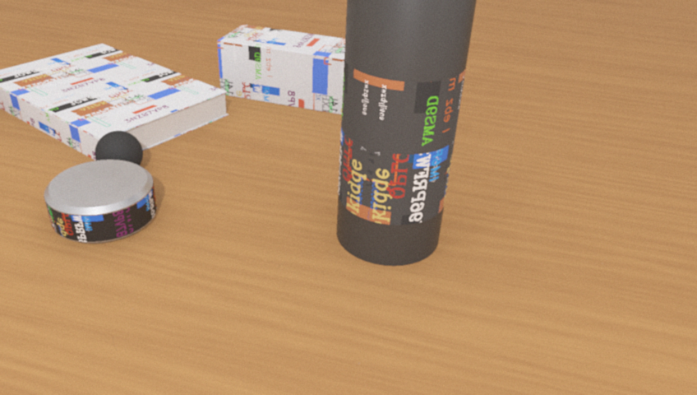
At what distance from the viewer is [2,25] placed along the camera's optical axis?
3.093ft

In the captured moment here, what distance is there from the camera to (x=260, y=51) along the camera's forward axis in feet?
2.329

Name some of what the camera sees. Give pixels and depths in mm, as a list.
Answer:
- ball (119, 147): 554 mm
- can (100, 201): 479 mm
- box (283, 67): 712 mm

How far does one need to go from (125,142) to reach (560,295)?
1.309 feet

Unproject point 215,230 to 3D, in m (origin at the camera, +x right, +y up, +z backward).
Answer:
(-0.112, -0.028, -0.513)

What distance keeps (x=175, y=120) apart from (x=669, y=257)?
49.3cm

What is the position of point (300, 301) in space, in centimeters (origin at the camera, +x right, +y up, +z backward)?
(-3.5, -7.6, -44.4)

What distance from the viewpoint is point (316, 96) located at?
71.9 cm

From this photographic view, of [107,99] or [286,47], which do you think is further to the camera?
[286,47]

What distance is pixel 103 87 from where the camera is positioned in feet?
2.243

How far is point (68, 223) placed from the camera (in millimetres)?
476

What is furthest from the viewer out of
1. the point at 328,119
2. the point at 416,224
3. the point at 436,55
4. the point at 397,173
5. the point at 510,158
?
the point at 328,119

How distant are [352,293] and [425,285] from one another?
0.189 ft

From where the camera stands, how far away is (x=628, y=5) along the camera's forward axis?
4.067ft

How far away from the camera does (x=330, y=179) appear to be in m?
0.593

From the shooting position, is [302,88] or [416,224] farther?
[302,88]

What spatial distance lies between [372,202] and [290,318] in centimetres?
10.5

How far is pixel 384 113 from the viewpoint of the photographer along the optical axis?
1.364ft
